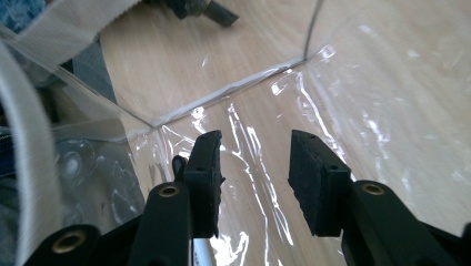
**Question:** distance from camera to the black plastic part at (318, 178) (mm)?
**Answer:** ~96 mm

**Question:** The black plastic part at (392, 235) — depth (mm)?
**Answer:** ~66 mm

